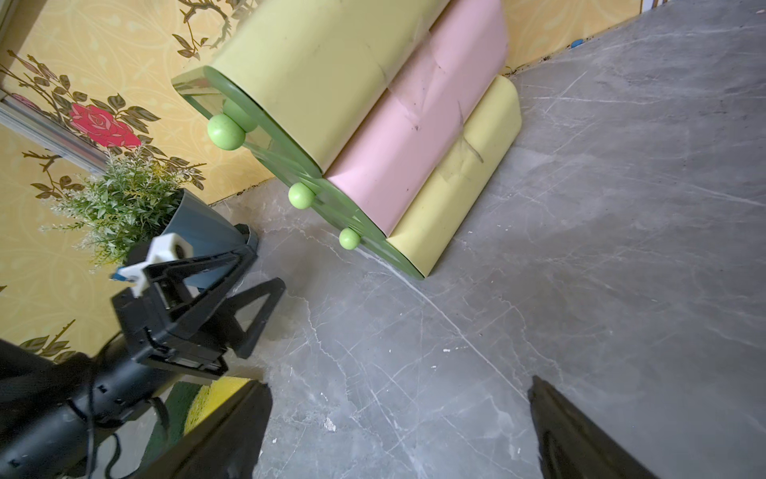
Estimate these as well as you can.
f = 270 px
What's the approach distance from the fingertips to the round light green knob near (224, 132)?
approx. 14.4 centimetres

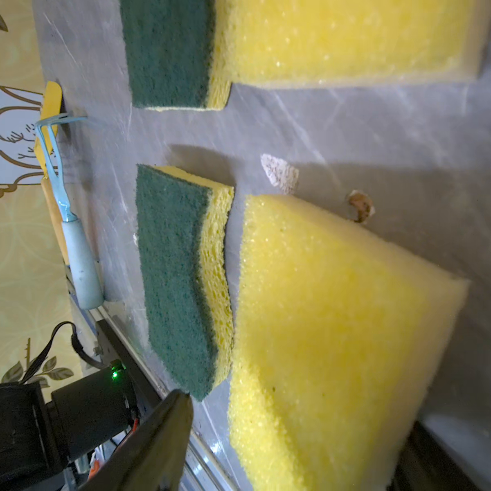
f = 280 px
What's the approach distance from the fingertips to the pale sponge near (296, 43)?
approx. 2.5 centimetres

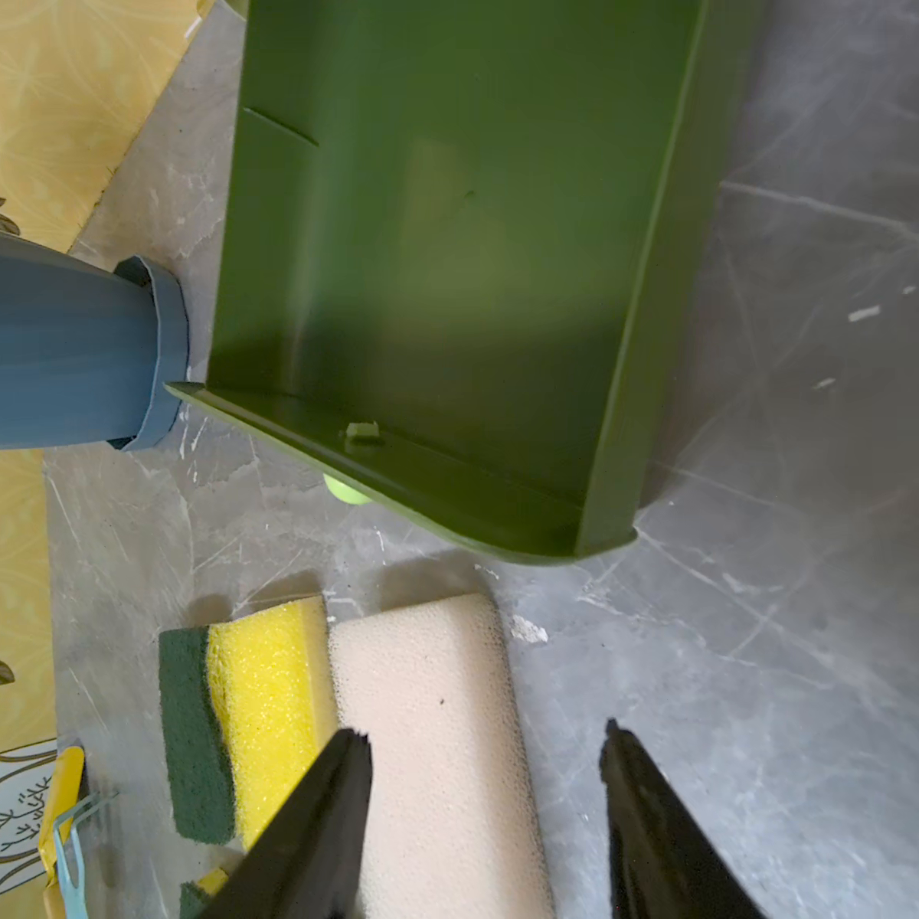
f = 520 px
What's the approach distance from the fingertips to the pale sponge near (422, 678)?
approx. 7.3 centimetres

